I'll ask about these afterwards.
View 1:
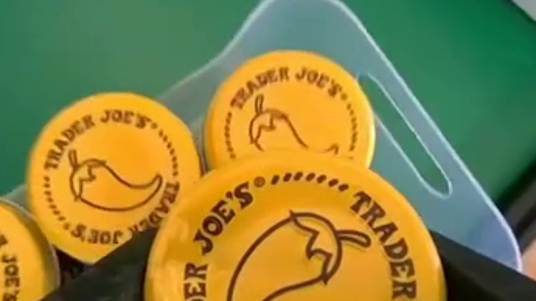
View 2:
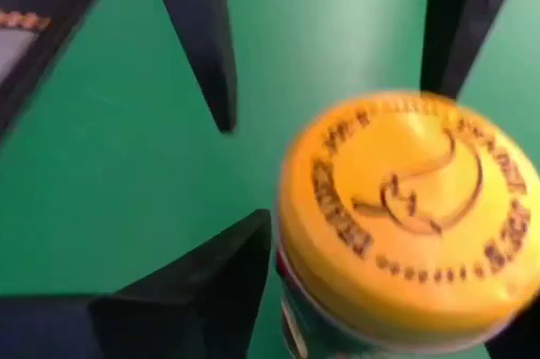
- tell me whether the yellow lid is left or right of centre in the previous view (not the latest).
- Left.
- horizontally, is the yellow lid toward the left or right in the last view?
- Right.
